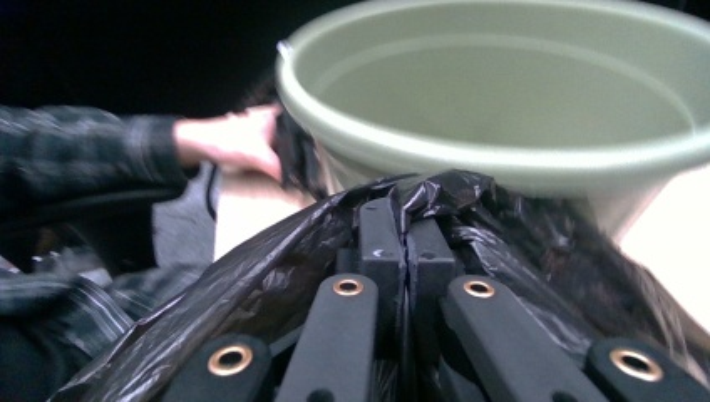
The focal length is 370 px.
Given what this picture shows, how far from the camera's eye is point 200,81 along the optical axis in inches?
46.55

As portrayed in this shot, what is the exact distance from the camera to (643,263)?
31.1 cm

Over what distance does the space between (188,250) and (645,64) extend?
1.353 meters

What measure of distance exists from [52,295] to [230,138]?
0.742 ft

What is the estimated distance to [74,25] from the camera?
3.384 ft

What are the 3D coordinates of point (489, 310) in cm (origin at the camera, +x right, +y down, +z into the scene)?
(2.3, 1.9, 6.3)

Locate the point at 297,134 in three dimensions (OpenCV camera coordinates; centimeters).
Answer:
(-5.7, -6.6, 36.4)

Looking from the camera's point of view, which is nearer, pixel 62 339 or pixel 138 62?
pixel 62 339

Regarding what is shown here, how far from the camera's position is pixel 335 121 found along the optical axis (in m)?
0.137

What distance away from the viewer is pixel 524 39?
264mm

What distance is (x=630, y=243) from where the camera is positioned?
0.328 meters

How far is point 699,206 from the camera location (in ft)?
1.174

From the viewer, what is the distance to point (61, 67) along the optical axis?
1100 mm

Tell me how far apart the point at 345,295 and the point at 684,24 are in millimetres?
242

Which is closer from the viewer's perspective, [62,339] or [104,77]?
[62,339]

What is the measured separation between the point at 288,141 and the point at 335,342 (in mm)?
324

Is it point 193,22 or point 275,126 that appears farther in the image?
point 193,22

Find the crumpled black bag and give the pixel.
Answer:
[252, 283]
